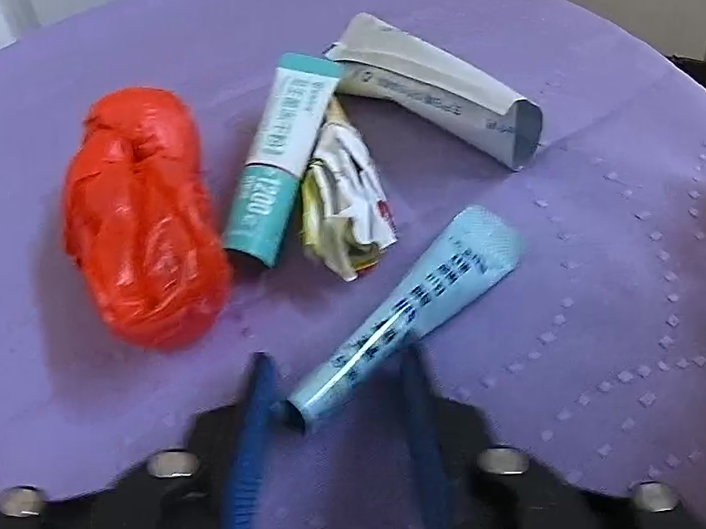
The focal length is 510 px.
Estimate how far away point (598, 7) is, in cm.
62.7
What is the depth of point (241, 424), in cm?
8.9
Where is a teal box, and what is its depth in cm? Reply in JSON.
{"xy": [282, 157], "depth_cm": 15.4}
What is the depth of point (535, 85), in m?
0.198
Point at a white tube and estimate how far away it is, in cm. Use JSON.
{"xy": [440, 95], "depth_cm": 16.2}
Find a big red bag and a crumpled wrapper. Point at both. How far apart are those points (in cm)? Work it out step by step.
Big red bag: at (141, 220), depth ≈ 11.8 cm
Crumpled wrapper: at (345, 207), depth ≈ 14.0 cm
Difference across the image ≈ 5.0 cm
Depth difference = 14.0 − 11.8 = 2.2 cm
Distance = √(difference across the image² + depth difference²) = √(5.0² + 2.2²) = 5.5 cm
